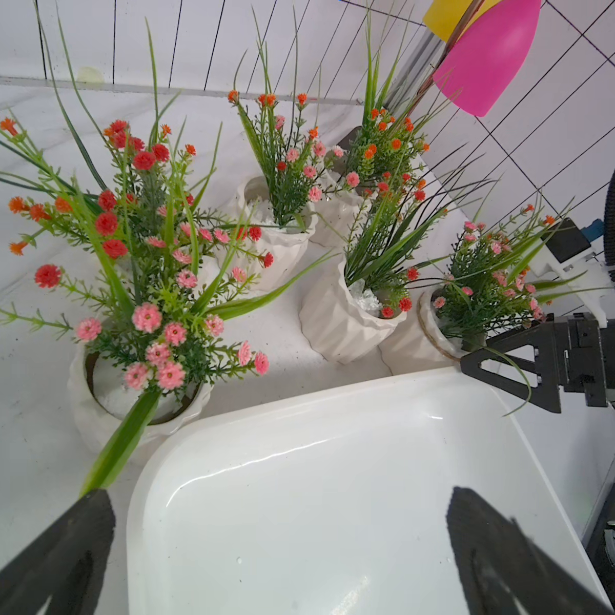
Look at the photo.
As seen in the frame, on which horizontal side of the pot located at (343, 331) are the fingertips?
Left.
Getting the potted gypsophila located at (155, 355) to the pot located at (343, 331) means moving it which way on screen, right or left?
Right.
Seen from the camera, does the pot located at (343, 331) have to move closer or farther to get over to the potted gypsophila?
Closer.
